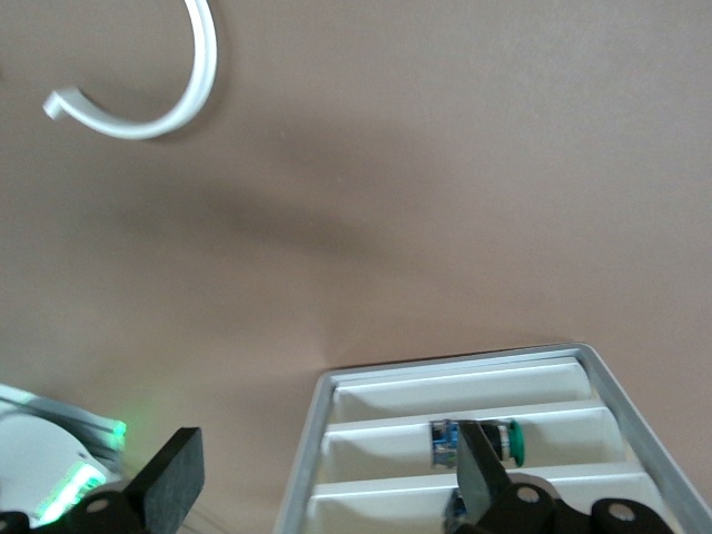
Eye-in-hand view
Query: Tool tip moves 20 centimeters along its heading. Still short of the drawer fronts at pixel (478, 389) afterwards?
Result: yes
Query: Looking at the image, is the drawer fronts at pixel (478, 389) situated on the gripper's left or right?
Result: right
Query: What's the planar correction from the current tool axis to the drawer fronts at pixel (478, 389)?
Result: 13.3 centimeters right, 8.3 centimeters down
